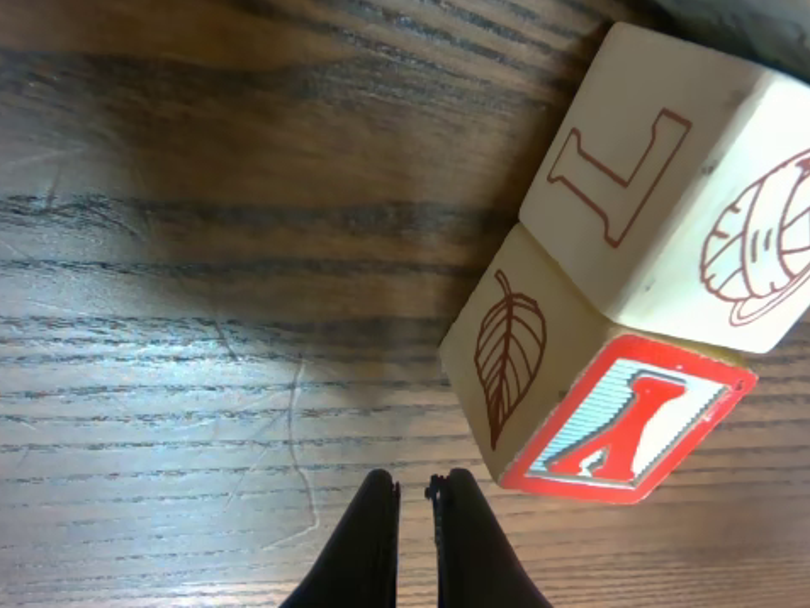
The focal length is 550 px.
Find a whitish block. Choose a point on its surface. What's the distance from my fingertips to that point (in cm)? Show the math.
Where the fingertips would meet: pixel (406, 499), depth ≈ 9.5 cm
Whitish block: pixel (720, 182), depth ≈ 5.7 cm
Forward = object depth - fingertip depth = 5.7 - 9.5 = -3.8 cm
Right of the fingertips ≈ 3.3 cm
Down from the fingertips ≈ -4.6 cm
Distance = sqrt(forward^2 + right^2 + down^2) = sqrt((-3.8)^2 + 3.3^2 + (-4.6)^2) = 6.8 cm
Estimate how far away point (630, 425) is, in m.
0.08
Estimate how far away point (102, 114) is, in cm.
6.7
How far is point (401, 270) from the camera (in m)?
0.09
